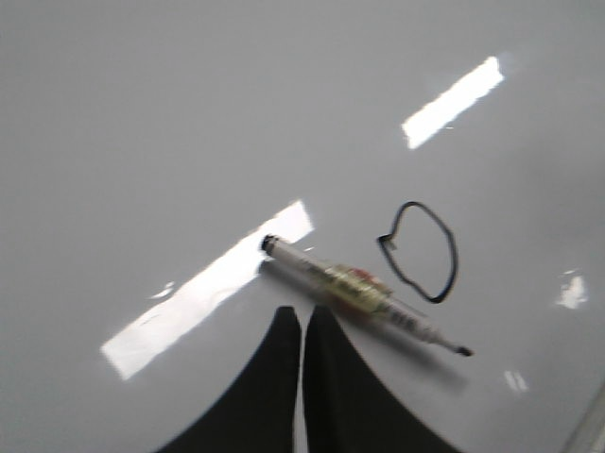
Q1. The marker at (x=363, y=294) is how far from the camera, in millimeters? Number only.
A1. 274

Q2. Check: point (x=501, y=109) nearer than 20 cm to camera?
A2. no

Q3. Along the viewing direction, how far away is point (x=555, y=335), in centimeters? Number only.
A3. 30.6

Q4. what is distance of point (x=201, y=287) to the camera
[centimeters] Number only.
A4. 29.0

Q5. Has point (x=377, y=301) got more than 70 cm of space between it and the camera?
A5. no

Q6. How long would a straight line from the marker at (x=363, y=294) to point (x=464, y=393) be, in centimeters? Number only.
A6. 8.2

